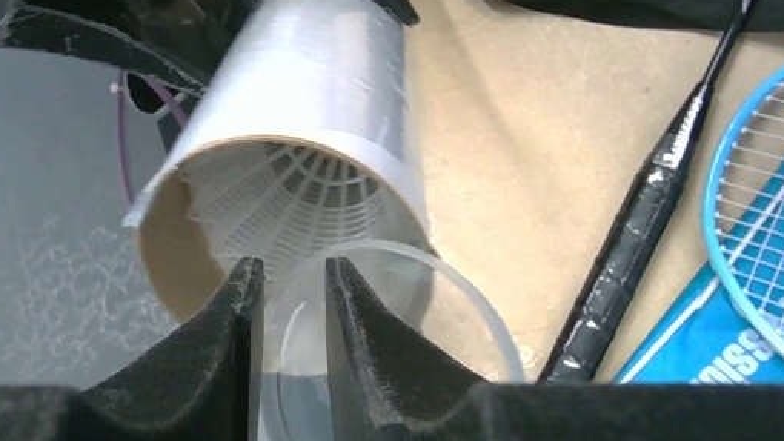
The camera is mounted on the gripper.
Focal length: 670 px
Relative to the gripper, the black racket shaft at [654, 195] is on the right.
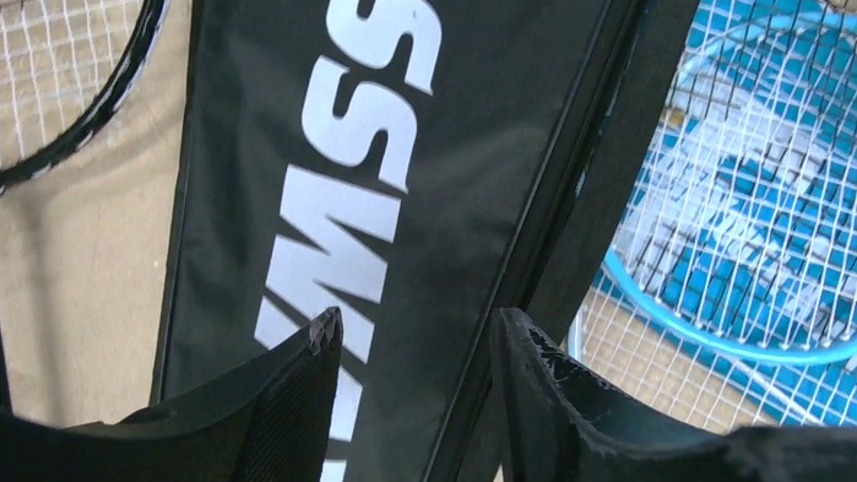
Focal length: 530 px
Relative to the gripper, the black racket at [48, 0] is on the left.
